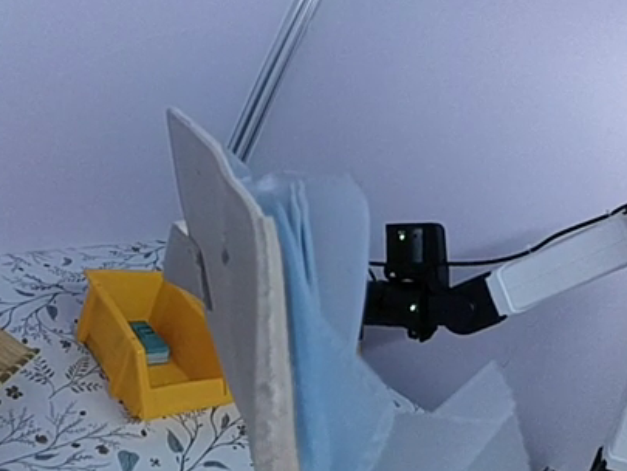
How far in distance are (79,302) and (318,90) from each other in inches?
20.57

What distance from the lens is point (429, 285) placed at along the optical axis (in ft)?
1.959

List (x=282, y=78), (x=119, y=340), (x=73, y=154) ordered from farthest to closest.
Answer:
(x=282, y=78) > (x=73, y=154) > (x=119, y=340)

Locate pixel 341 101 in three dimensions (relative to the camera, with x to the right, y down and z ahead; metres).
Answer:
(0.047, -0.224, 0.863)

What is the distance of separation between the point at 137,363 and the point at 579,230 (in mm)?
467

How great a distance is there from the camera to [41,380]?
0.454 m

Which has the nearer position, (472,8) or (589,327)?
(589,327)

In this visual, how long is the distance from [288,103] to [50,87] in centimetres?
44.2

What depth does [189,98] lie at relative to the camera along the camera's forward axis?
0.785 m

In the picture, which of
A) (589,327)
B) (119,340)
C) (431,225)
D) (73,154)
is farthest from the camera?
(589,327)

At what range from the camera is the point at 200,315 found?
0.570 meters

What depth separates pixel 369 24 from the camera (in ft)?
2.731

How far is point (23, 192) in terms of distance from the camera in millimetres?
604

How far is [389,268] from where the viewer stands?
617mm

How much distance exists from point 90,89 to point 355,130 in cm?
42.7

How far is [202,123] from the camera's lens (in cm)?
84.1

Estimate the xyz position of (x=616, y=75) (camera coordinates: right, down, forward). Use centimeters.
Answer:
(44.7, -23.4, 66.5)

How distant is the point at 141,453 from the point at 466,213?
571 mm

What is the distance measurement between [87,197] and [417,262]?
464 mm

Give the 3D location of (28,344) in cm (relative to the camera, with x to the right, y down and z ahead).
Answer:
(-29.6, 11.4, 48.8)

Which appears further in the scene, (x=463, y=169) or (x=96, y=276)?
(x=463, y=169)

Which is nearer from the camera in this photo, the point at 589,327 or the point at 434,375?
the point at 589,327

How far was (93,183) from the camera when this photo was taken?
2.311 ft
